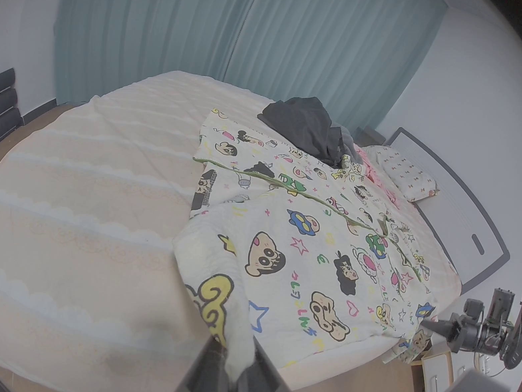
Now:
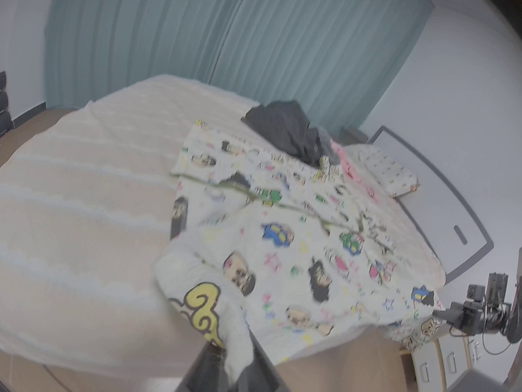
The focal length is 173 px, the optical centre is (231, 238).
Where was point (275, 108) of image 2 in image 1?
[295, 104]
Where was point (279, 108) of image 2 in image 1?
[299, 105]
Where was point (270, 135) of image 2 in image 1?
[290, 134]
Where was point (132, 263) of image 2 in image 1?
[128, 295]
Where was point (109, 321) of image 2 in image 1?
[101, 368]
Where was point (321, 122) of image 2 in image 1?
[338, 121]
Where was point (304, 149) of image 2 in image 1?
[327, 150]
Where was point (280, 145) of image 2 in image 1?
[301, 145]
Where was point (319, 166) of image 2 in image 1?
[341, 165]
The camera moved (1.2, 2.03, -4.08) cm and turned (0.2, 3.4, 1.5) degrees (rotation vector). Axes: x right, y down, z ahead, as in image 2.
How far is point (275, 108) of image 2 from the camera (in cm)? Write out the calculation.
Same point in image 1: (295, 104)
Lens distortion: too large to triangulate
Depth ≈ 49.4 cm
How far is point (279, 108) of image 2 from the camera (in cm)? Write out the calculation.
Same point in image 1: (299, 105)
Lens distortion: too large to triangulate
Depth ≈ 49.2 cm
